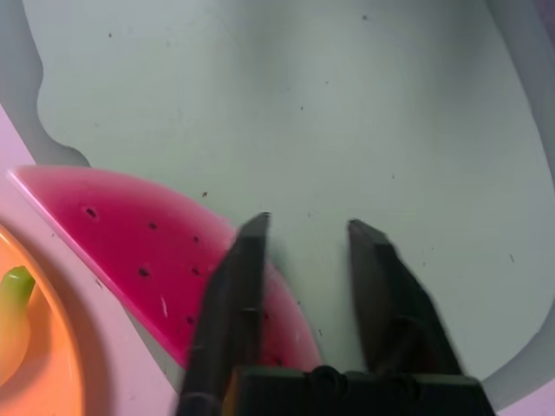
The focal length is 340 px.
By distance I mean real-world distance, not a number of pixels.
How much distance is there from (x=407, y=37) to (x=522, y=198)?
0.084 metres

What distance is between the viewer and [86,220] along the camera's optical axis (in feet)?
0.334

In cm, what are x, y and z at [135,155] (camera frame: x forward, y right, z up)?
(15.6, -6.5, 2.5)

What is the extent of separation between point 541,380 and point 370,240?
0.122 m

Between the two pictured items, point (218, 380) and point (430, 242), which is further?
point (430, 242)

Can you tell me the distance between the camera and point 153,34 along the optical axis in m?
0.150

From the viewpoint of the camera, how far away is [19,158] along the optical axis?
6.29 inches

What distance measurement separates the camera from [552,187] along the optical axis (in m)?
0.144

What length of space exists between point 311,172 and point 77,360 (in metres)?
0.142

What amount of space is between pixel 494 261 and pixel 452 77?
0.082 m

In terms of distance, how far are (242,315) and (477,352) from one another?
129 mm

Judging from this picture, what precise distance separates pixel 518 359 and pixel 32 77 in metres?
0.256

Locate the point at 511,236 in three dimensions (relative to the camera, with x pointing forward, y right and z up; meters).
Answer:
(0.148, 0.102, -0.011)

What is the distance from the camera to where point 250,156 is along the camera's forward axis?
15.3cm

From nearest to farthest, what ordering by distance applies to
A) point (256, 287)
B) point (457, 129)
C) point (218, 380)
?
point (218, 380) → point (256, 287) → point (457, 129)

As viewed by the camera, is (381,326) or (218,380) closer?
(218,380)

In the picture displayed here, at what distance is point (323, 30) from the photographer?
144 mm

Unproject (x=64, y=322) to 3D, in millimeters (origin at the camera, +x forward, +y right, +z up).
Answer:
(157, -99, -52)

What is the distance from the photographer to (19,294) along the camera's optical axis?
0.475 feet

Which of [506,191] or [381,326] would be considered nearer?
[381,326]

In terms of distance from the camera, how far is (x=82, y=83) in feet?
0.506

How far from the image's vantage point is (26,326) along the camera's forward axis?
0.486 ft

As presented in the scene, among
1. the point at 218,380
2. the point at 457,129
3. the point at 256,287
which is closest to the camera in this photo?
the point at 218,380
